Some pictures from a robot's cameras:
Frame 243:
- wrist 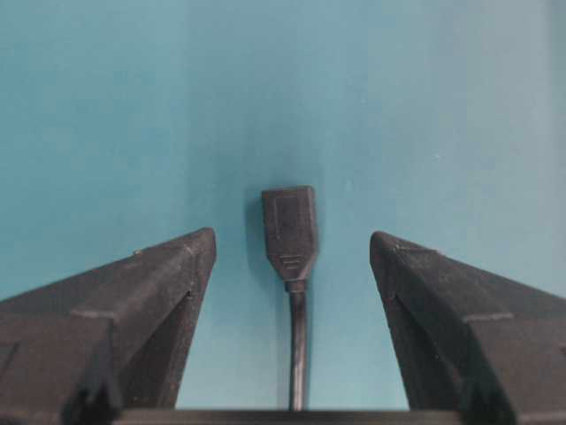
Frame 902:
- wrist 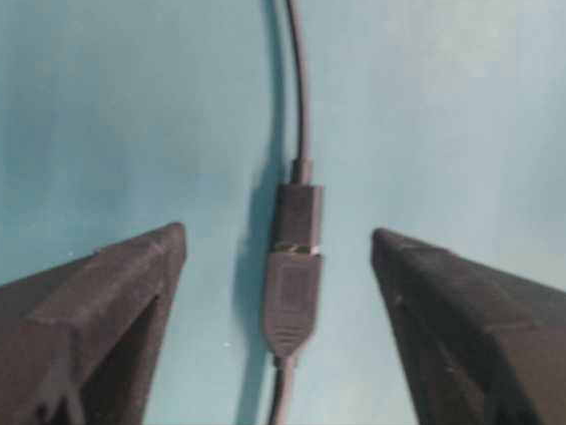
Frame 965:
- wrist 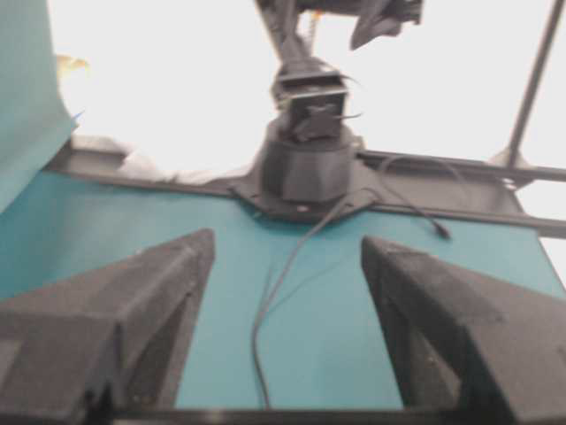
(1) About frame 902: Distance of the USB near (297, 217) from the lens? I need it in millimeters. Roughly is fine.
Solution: 194 millimetres
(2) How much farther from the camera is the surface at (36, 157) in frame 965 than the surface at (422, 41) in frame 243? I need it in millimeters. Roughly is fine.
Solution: 619 millimetres
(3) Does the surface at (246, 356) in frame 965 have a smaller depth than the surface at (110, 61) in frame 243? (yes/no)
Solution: no
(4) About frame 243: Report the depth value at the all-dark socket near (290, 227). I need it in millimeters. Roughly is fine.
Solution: 187 millimetres
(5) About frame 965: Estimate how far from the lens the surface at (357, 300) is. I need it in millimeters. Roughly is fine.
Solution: 584 millimetres
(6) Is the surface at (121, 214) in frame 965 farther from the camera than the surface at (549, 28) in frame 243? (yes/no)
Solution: yes
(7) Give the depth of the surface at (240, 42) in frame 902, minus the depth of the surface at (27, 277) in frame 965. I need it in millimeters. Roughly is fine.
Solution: -422 millimetres
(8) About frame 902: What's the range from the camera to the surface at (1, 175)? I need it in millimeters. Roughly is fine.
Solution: 167 millimetres
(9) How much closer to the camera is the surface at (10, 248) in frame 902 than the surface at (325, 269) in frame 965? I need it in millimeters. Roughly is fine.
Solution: 461 millimetres
